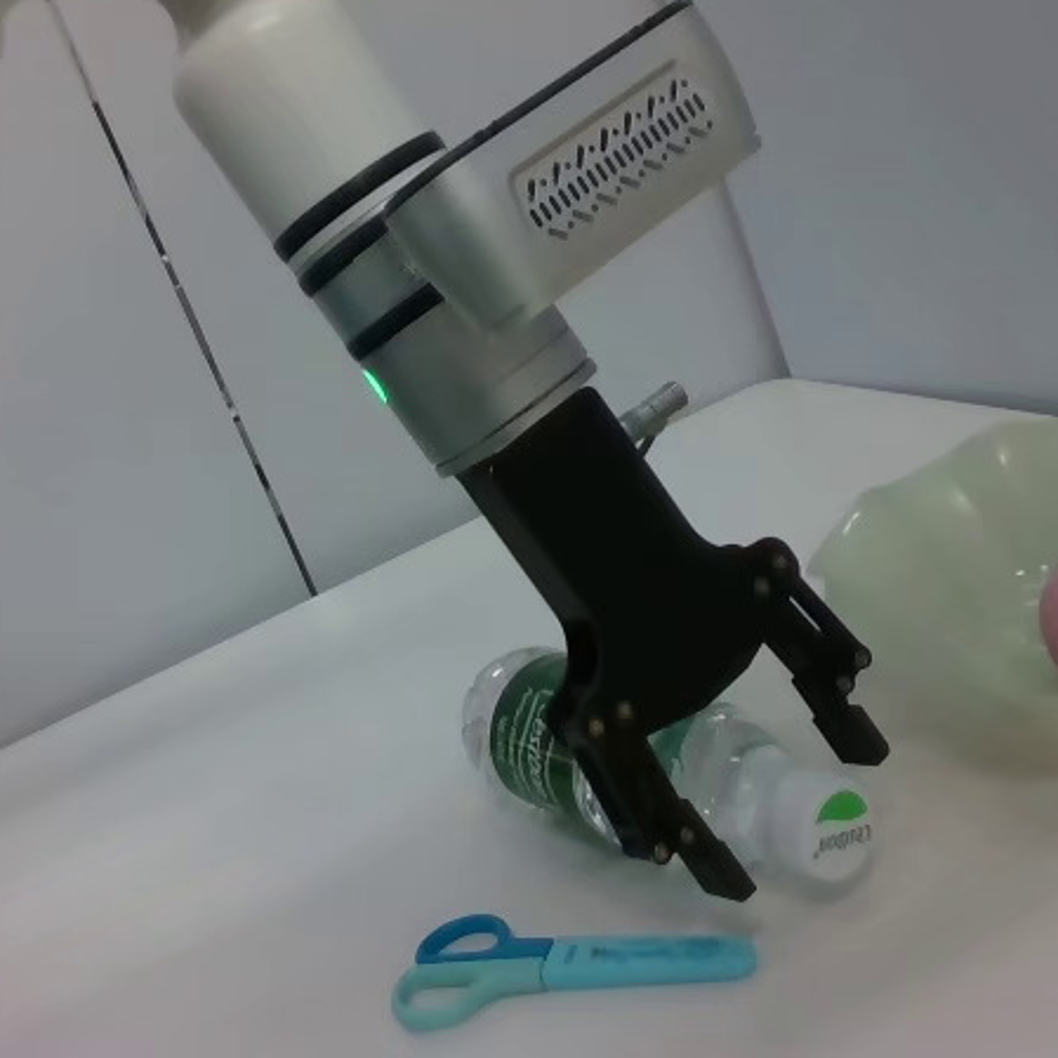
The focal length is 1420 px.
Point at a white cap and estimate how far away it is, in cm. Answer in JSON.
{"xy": [818, 832], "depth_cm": 42.7}
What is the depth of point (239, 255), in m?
0.880
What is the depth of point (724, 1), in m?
0.860
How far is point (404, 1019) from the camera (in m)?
0.468
